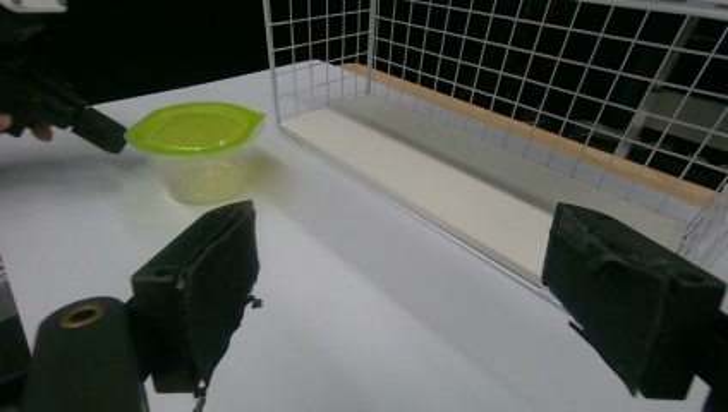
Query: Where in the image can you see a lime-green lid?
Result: 196,146
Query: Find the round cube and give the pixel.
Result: I'd need a view that shows the round cube, and this one doesn't.
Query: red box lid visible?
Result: No.
